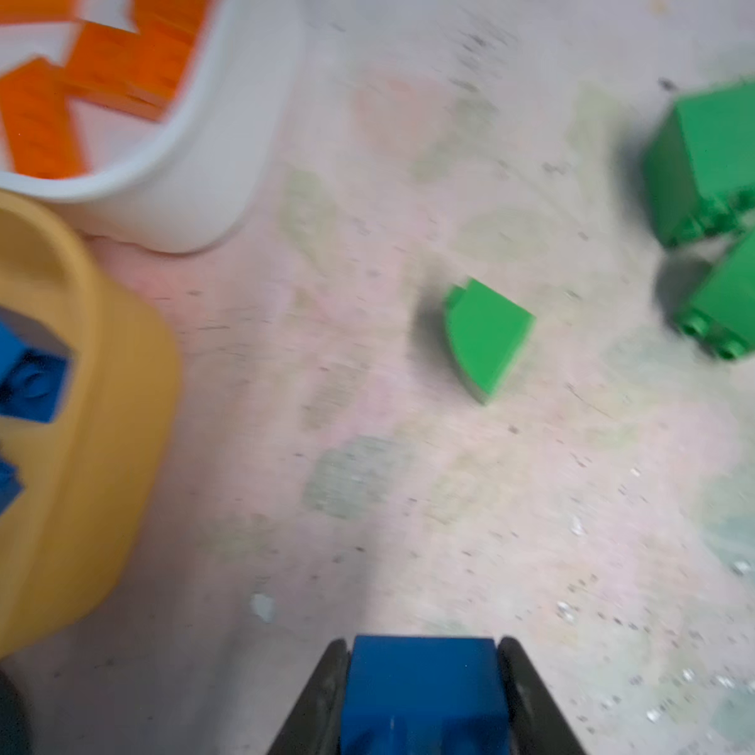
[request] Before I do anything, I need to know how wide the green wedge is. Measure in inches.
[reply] roughly 1.2in
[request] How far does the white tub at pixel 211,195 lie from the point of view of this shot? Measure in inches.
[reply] roughly 6.7in
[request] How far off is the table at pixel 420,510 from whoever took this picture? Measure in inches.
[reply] roughly 7.0in
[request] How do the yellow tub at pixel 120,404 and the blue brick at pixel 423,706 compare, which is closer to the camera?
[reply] the blue brick
